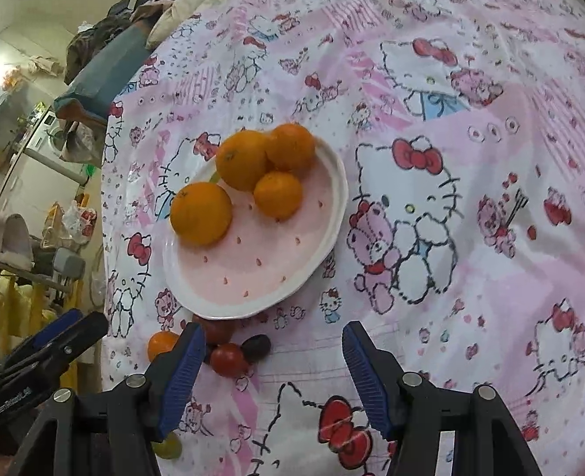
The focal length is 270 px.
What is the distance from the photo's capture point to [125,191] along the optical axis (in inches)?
14.39

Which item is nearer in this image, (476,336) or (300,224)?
(476,336)

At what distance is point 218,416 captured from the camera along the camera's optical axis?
0.189 m

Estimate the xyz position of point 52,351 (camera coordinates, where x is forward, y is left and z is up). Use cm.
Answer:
(10.0, 13.8, -6.3)

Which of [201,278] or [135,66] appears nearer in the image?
[201,278]

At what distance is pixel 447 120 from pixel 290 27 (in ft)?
1.121

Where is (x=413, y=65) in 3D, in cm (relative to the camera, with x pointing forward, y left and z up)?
(23.0, -13.4, 18.9)

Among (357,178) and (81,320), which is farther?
(357,178)

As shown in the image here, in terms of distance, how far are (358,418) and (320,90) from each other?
32.2 cm

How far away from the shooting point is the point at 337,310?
7.31 inches

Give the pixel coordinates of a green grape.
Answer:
[167, 446]

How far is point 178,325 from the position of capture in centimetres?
24.7

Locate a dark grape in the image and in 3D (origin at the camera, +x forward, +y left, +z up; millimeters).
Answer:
(255,346), at (197, 28, -83)

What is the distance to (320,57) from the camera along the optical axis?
0.292 m

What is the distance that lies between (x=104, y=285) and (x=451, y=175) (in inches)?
56.82

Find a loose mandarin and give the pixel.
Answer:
(162, 344)

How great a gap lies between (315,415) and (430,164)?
0.679 feet

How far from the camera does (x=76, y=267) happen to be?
1415 mm

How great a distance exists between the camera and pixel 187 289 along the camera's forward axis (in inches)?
9.43

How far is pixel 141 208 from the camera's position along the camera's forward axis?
0.330 m

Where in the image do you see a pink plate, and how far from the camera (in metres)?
(267, 273), 0.230 metres
